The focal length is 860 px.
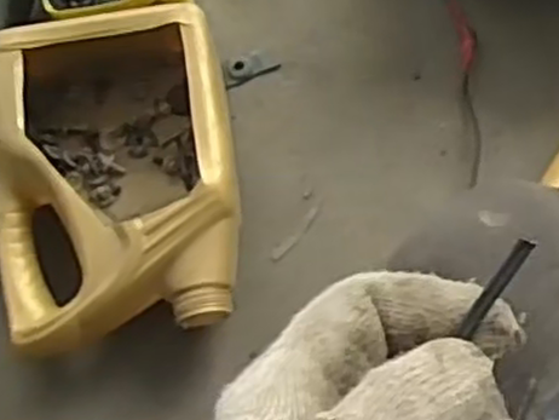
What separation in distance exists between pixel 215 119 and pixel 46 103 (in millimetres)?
217

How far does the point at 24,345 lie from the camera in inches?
28.68

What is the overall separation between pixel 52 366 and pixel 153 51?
1.052 ft

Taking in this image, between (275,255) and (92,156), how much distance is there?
202 mm

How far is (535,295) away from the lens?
0.334 m

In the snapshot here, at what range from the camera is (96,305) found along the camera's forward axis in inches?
28.78

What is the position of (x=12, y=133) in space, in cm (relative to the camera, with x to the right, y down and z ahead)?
(-22.8, -6.8, 76.4)

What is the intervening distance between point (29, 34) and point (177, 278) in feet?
0.888

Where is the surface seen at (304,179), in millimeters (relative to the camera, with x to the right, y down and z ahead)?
(25, -30, 841)

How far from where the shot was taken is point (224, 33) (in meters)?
0.901

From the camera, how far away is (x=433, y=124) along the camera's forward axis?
83.0cm

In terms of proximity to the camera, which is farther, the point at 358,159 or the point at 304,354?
the point at 358,159

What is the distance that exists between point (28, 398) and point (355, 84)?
401 mm

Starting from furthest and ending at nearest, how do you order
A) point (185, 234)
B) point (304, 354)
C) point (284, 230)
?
1. point (284, 230)
2. point (185, 234)
3. point (304, 354)

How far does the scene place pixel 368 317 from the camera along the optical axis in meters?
0.245

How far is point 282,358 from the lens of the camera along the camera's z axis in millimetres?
238

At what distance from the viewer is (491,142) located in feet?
2.589

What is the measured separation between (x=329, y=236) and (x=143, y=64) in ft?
0.861

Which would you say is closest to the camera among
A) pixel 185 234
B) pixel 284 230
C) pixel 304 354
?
pixel 304 354

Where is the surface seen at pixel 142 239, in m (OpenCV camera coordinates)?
(-0.111, 0.022, 0.729)

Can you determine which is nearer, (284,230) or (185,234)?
(185,234)

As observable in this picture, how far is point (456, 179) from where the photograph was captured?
826 millimetres
